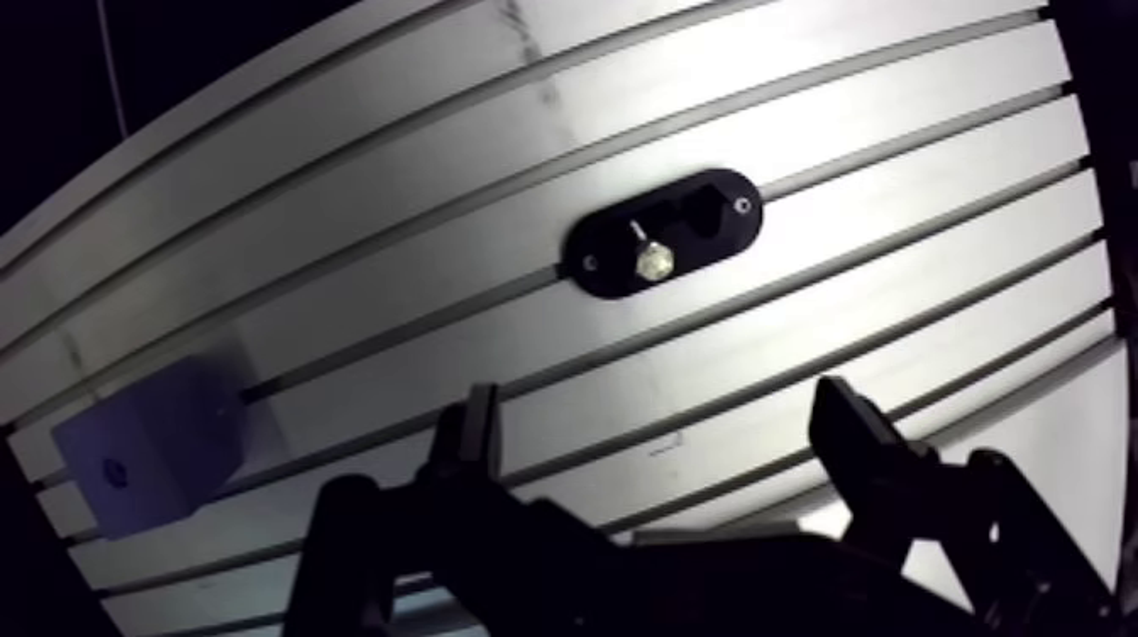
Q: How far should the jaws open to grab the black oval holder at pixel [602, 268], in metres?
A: 0.045 m.
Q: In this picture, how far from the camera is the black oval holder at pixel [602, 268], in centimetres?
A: 31.9 cm.
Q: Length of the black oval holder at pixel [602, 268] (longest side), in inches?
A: 4.3 in.
